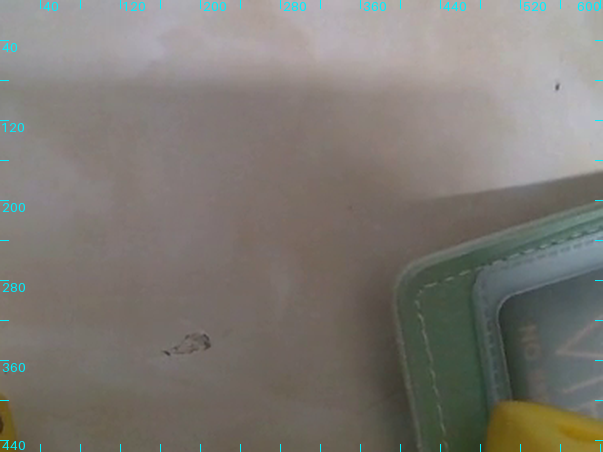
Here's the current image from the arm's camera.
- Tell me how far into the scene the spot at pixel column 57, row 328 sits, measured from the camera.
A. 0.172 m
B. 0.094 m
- B
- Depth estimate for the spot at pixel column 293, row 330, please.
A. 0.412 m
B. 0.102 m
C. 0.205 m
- B
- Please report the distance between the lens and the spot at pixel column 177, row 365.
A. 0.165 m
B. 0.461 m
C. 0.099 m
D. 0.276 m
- C
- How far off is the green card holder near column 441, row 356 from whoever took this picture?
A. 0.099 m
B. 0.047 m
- A
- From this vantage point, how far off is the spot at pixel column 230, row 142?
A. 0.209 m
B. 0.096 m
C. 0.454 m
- B
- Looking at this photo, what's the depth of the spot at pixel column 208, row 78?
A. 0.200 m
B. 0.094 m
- B
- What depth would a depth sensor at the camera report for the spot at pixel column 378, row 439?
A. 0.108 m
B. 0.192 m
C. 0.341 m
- A
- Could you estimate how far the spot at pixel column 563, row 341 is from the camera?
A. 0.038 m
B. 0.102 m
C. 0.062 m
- B
